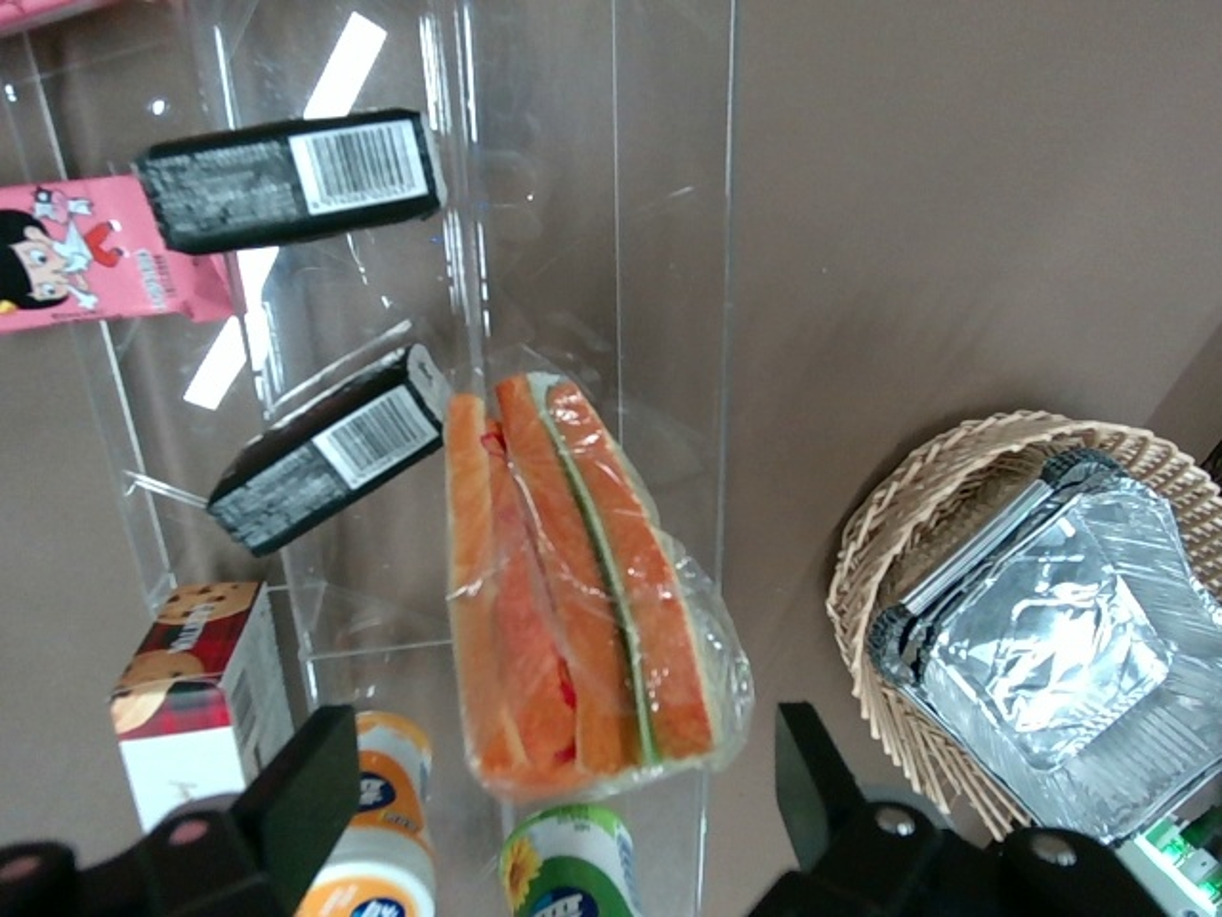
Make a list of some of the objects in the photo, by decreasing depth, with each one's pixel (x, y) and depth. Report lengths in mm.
silver foil package: [1074, 648], 436 mm
wicker basket: [949, 484], 362 mm
clear plastic tray: [583, 144], 339 mm
red and white cookie box: [199, 705], 278 mm
pink snack package: [84, 249], 257 mm
green and white can: [569, 860], 254 mm
black box: [386, 417], 222 mm
black box: [294, 180], 195 mm
plastic-wrapped orange sandwich: [592, 654], 152 mm

